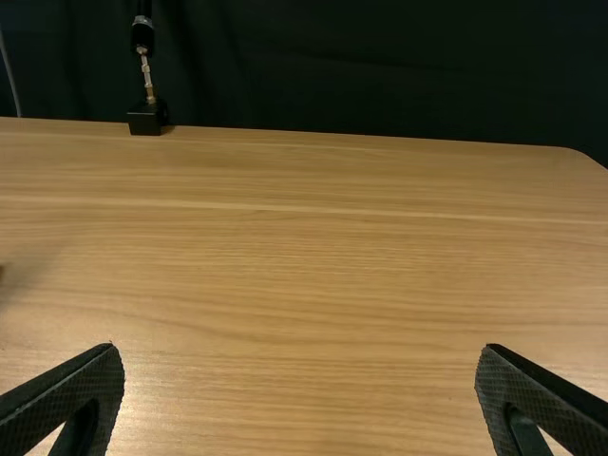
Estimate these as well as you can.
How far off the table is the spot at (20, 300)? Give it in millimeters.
0
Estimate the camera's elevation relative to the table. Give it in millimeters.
229
